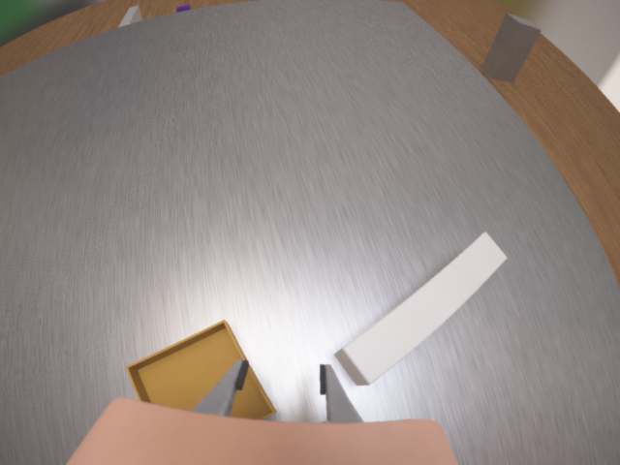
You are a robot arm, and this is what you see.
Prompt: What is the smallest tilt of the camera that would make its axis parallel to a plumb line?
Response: about 29°

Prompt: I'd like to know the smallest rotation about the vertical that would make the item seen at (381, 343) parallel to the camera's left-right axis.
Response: about 34°

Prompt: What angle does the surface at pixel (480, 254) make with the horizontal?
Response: about 0°

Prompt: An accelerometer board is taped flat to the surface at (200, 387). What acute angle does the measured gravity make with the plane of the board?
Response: about 90°

